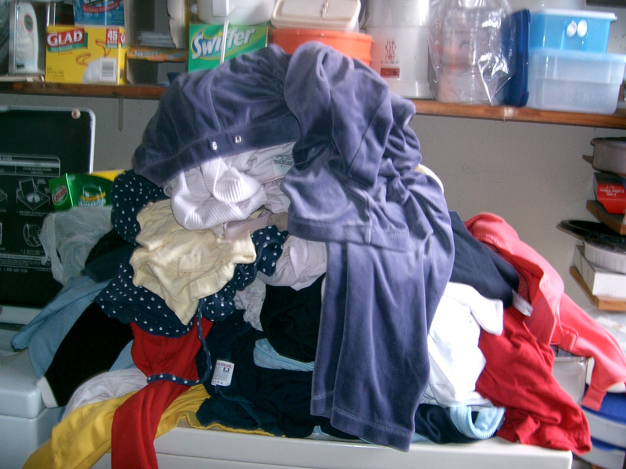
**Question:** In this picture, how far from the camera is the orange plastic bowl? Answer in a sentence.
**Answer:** The estimated depth of the orange plastic bowl from the camera is 1.44 metres.

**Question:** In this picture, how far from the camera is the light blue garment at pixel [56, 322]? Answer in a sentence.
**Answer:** The camera's distance to the light blue garment at pixel [56, 322] comes out to 1.36 metres.

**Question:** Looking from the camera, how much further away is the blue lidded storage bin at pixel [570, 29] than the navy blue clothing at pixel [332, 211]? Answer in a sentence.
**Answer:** The blue lidded storage bin at pixel [570, 29] is farther from the camera than the navy blue clothing at pixel [332, 211] by 0.39 metres.

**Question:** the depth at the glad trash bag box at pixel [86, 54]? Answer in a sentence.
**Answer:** In camera coordinates, the glad trash bag box at pixel [86, 54] has a depth of 1.58 metres.

